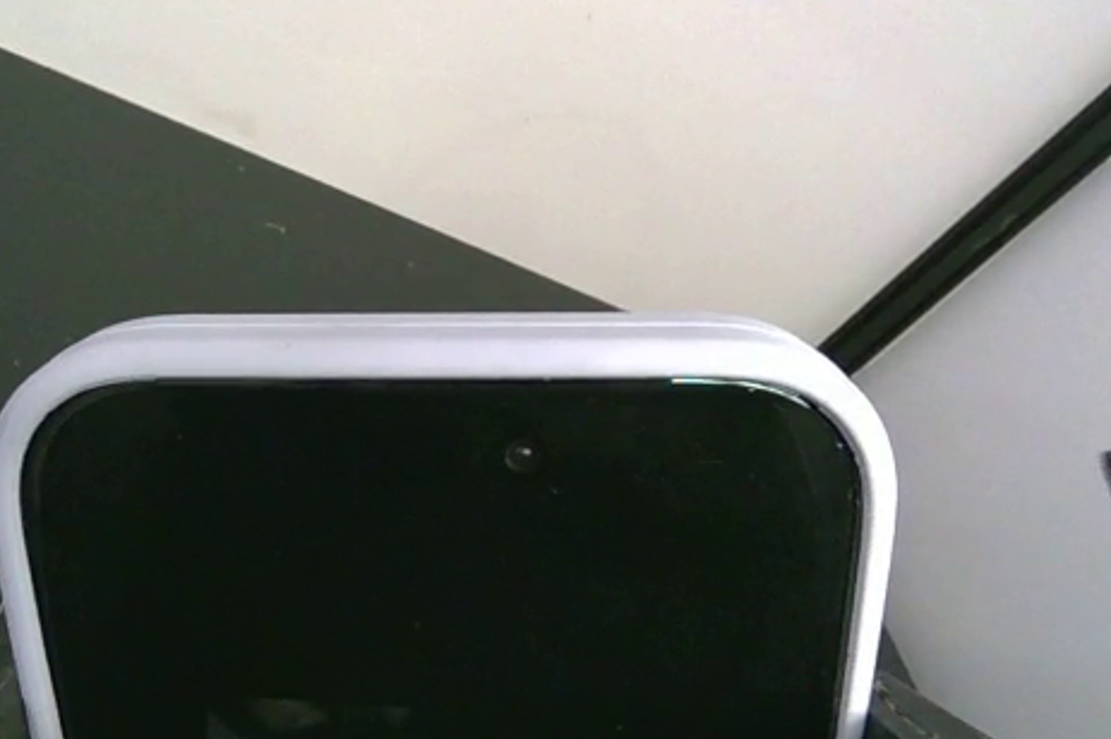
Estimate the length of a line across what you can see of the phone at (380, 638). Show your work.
Real size ≈ 7.9 cm
Endpoints: (13, 640), (879, 637)
Size in pixels = √((879 - 13)² + (640 - 637)²) = 866 px
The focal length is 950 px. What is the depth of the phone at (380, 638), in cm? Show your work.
Distance = focal length · real size / size in pixels = 950 · 7.9 / 866 = 8.7 cm
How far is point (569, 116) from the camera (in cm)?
65.3
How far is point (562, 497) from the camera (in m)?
0.082
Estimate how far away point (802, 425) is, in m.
0.079
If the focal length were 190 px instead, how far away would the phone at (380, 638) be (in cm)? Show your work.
Distance = focal length · real size / size in pixels = 190 · 7.9 / 866 = 1.7 cm
